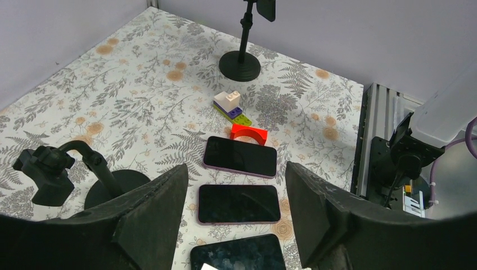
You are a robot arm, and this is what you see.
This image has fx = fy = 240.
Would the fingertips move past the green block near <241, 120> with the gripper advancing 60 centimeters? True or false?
True.
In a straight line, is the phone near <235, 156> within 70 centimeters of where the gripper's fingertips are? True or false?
True.
